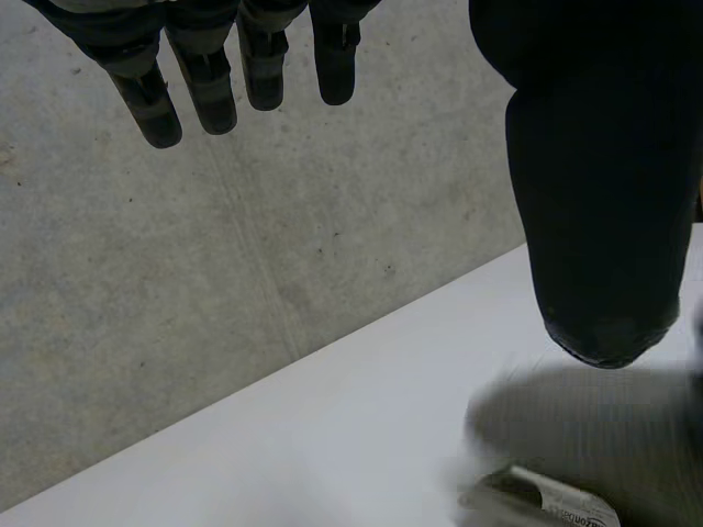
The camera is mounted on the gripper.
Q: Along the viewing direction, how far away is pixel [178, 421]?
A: Approx. 62.6 centimeters.
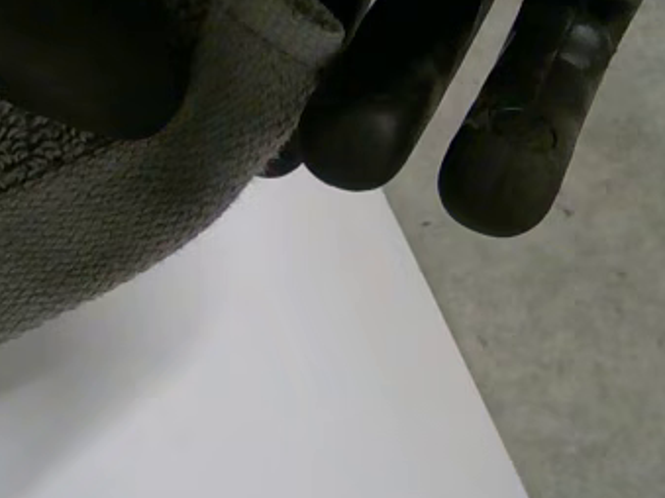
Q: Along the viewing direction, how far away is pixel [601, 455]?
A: Approx. 57.6 centimeters.
